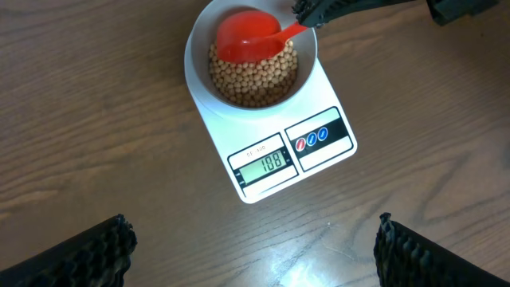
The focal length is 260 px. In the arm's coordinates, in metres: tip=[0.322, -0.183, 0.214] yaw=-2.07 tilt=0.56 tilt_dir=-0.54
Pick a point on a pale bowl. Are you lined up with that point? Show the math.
Pale bowl: at (199, 68)
Going straight down, the gripper lands at: (251, 191)
Error right in the picture: about -0.052 m
Error up in the picture: about 0.123 m
Picture right, in the arm's axes = (cos(yaw), sin(yaw)) = (cos(-2.07), sin(-2.07)) = (-0.479, -0.878)
Picture up, in the arm's axes = (-sin(yaw), cos(yaw)) = (0.878, -0.479)
Move = error right * picture right + error up * picture up = -0.052 * (-0.479, -0.878) + 0.123 * (0.878, -0.479) = (0.133, -0.013) m
Goal = tip + move = (0.322, -0.183) + (0.133, -0.013) = (0.455, -0.196) m
Length of the move = sqrt(0.133^2 + (-0.013)^2) = 0.134 m
Lined up (within 0.02 m)? 0.134 >= 0.02, so no
